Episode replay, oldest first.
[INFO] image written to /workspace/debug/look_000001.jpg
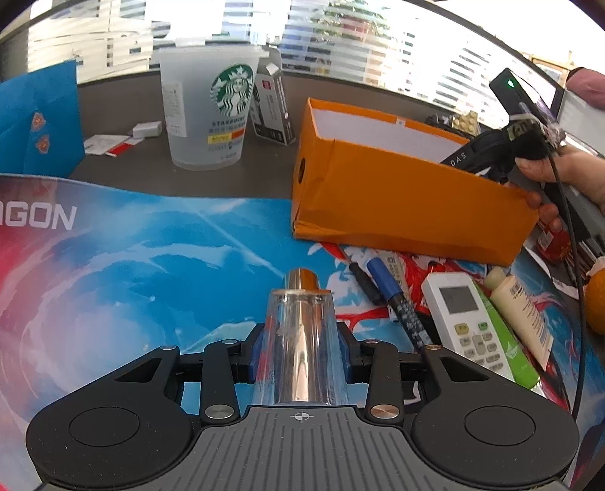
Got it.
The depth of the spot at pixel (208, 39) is 36.8 cm.
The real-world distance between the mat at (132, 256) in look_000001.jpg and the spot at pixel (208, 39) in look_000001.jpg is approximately 42.0 cm.
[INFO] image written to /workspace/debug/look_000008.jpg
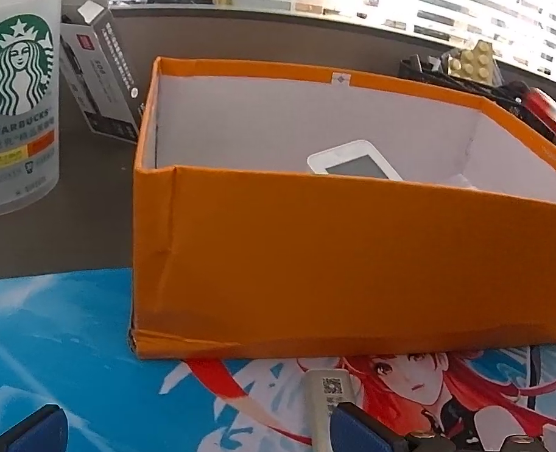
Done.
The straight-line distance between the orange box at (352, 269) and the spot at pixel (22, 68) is 24.4 cm.
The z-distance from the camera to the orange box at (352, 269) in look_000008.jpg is 18.7 cm.
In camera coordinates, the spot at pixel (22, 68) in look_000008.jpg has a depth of 25.8 cm.
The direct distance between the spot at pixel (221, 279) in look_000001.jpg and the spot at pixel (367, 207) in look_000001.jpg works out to 14.1 cm.
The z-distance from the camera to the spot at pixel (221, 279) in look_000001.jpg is 22.3 cm.
